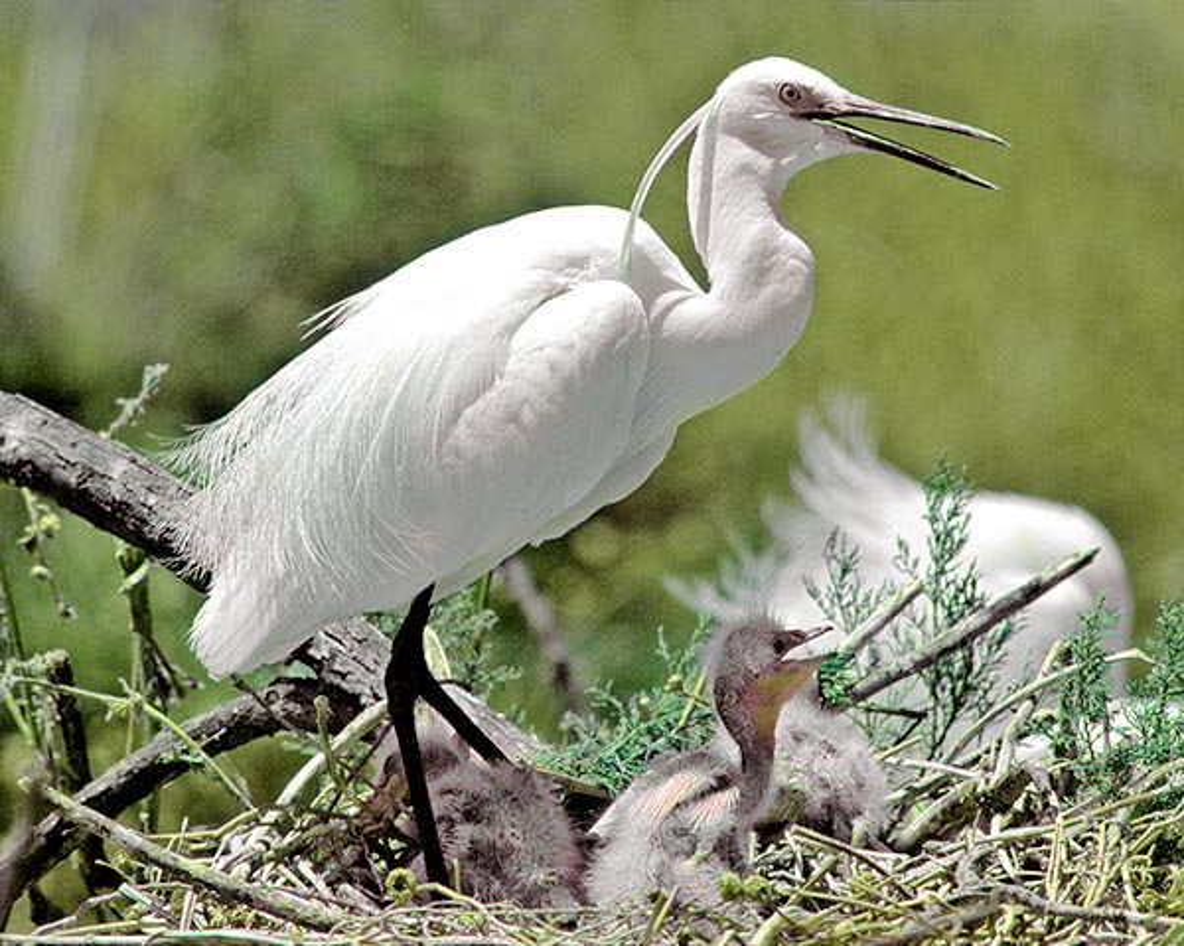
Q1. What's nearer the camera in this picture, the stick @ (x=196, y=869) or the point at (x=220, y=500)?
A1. the stick @ (x=196, y=869)

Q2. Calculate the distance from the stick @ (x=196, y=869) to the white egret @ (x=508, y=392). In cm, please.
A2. 27.3 centimeters

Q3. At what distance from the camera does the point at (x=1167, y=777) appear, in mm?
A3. 1282 millimeters

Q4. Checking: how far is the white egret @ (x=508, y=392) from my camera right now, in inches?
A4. 51.1 inches

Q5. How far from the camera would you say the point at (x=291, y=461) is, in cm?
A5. 133.0 centimeters

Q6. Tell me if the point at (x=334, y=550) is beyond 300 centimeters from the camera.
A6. no

